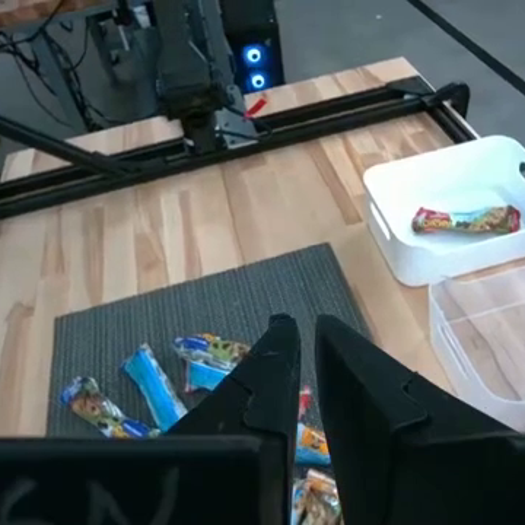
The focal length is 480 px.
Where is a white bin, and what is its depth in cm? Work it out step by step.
Location: (465, 177)
Edges: (451, 146), (485, 266)
Apparent span = √((485 − 451)² + (266 − 146)²) = 125 px
Actual span ≈ 15.4 cm
Depth = focal length × actual span / apparent span = 480 × 15.4 / 125 = 59.1 cm
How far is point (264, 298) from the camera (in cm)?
56.5
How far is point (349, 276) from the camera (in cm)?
56.9
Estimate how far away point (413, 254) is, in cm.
50.2
